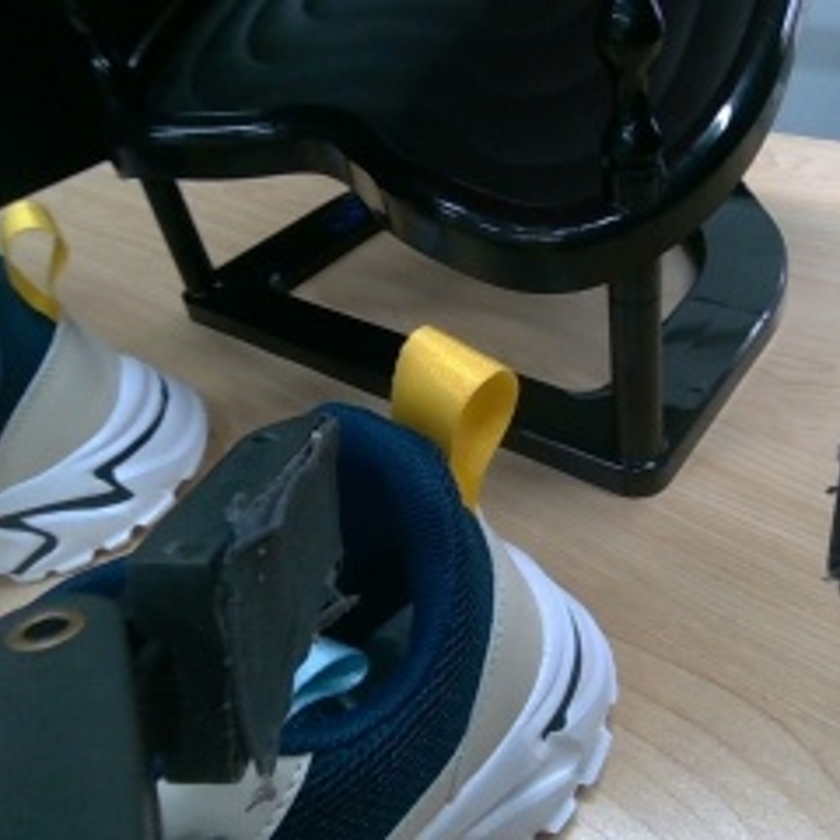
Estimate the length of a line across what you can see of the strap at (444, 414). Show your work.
True span ≈ 2.4 cm
Opposite edges: (394, 394), (501, 438)
Span in the image = √((501 - 394)² + (438 - 394)²) = 116 px
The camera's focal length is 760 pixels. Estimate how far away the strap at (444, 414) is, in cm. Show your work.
Distance = focal length × true span / span in the image = 760 × 2.4 / 116 = 15.7 cm
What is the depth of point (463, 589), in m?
0.143
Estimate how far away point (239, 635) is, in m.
0.070
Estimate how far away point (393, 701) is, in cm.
13.3
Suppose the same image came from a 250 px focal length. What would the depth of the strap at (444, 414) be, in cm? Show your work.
Distance = focal length × true span / span in the image = 250 × 2.4 / 116 = 5.2 cm
